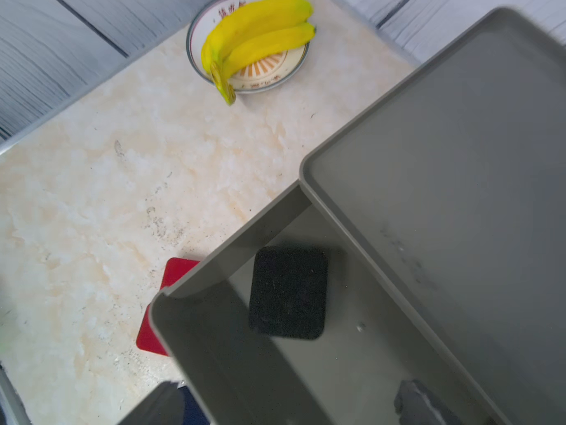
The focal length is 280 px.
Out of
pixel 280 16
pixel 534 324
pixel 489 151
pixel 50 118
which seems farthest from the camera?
pixel 50 118

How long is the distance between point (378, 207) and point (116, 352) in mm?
362

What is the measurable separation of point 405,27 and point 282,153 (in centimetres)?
30.1

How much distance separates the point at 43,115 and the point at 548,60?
0.66 metres

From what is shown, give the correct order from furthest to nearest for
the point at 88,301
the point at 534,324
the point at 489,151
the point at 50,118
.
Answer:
the point at 50,118, the point at 88,301, the point at 489,151, the point at 534,324

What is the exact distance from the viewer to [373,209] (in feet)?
0.55

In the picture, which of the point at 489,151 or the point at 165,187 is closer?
the point at 489,151

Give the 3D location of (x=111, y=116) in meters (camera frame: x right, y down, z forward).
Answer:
(-0.274, -0.141, 0.458)

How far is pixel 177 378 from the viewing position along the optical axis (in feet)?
1.09

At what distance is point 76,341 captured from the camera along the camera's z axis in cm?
35.4

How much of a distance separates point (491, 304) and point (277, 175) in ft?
0.99

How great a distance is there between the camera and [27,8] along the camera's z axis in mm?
410

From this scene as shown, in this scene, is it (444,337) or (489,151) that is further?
(489,151)

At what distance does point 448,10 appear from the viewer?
410 mm

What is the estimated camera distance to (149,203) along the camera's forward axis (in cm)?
40.7

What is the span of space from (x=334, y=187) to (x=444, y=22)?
41.4 centimetres

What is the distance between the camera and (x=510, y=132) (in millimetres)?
176

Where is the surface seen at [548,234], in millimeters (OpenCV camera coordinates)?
(153, 12, 154)

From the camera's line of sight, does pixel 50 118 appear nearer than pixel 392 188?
No

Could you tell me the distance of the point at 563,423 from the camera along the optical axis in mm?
125

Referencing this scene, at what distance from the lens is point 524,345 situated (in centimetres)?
13.7

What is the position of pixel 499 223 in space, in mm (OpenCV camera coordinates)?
(127, 6, 158)

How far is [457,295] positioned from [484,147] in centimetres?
9.1
